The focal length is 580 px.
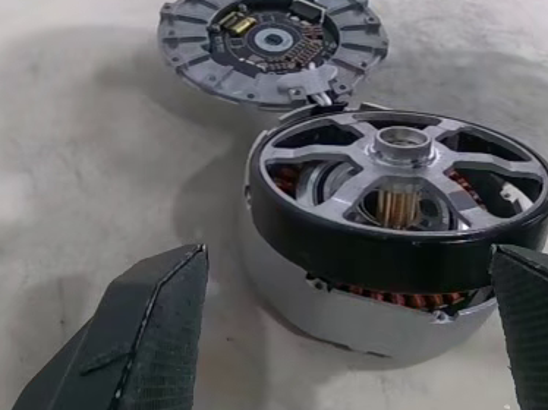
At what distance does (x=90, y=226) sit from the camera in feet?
0.518

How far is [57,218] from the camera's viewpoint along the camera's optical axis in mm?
158

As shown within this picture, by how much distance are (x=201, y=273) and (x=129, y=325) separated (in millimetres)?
53

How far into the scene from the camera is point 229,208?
6.72 inches

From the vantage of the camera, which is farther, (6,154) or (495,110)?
(495,110)

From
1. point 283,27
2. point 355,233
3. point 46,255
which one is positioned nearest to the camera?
point 355,233

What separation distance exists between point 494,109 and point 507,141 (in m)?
0.088

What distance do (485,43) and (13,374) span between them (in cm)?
23.6

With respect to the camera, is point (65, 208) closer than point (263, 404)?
No

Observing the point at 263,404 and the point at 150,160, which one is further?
the point at 150,160

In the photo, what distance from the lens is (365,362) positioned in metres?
0.142

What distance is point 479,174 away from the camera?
5.72 inches

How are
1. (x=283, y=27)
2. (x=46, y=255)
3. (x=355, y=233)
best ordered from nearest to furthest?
1. (x=355, y=233)
2. (x=46, y=255)
3. (x=283, y=27)

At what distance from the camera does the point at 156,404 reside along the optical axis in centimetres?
7.8

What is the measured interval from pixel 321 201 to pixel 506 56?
172 mm

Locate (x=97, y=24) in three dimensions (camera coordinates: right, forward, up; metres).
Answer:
(-0.066, 0.221, 0.068)

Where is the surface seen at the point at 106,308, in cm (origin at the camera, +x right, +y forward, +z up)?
(-2.4, 8.3, -1.5)

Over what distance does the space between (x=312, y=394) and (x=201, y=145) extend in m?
0.088

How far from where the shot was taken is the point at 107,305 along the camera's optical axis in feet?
0.279

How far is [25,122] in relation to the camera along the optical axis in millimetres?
181

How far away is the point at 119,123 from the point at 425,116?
3.75 inches

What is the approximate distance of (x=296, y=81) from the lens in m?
0.170

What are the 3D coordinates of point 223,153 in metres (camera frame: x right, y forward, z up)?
(-0.016, 0.186, 0.016)
